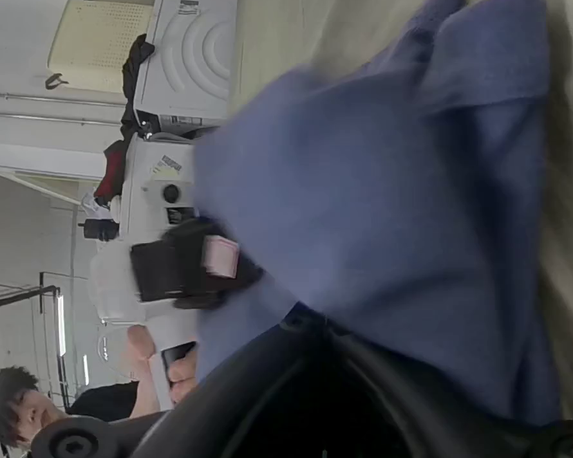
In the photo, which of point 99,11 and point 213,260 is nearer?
point 213,260

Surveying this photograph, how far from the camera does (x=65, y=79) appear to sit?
1.404 m

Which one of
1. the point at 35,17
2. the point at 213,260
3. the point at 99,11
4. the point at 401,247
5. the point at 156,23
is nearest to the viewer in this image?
the point at 401,247

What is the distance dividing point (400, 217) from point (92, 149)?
90.70 inches

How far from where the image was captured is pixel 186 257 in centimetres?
18.6

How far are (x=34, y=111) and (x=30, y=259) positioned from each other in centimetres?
191.6

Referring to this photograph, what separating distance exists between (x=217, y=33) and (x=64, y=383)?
12.009 feet

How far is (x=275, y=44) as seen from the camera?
0.336 metres

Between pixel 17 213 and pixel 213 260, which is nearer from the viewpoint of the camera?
pixel 213 260

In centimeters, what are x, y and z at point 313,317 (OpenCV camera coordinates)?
(0.7, 2.4, 9.9)

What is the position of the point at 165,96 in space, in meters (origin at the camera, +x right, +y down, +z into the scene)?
(-0.431, -0.440, 1.178)

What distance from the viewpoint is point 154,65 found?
1.172 metres

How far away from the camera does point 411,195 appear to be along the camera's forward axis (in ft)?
0.230

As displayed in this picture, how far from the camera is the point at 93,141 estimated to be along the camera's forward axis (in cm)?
198.6

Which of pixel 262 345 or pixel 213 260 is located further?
pixel 213 260

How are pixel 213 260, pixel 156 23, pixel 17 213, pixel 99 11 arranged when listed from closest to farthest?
1. pixel 213 260
2. pixel 156 23
3. pixel 99 11
4. pixel 17 213

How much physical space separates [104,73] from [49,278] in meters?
2.569

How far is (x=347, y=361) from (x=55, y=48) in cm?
175.0

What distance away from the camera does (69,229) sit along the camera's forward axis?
322.2 centimetres

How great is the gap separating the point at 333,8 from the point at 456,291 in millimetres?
162

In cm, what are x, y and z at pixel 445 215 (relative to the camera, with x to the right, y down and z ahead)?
(3.1, -0.2, 6.8)

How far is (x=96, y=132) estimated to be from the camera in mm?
1987

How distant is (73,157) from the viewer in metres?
2.032
